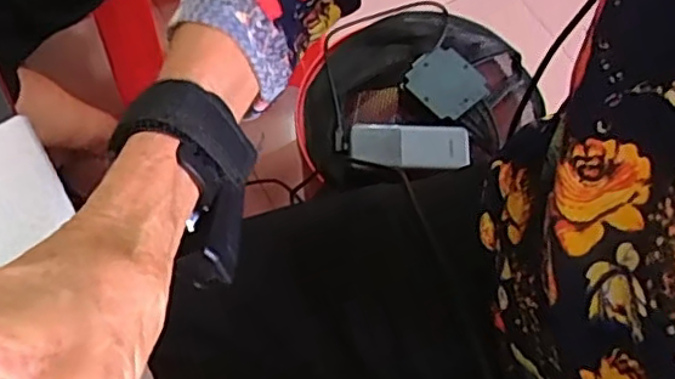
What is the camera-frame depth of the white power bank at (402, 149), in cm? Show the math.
Opposite edges: (349, 144), (469, 148)
Physical span parallel to the image plane ≈ 13.1 cm
Span in the image = sqrt((469 - 349)^2 + (148 - 144)^2) = 120 px
Focal length ≈ 700 px
Depth = focal length * physical span / span in the image = 700 * 13.1 / 120 = 76.4 cm
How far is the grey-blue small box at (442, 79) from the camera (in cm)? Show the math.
Opposite edges: (419, 57), (472, 107)
Physical span parallel to the image plane ≈ 8.2 cm
Span in the image = sqrt((472 - 419)^2 + (107 - 57)^2) = 73 px
Depth = focal length * physical span / span in the image = 700 * 8.2 / 73 = 78.6 cm
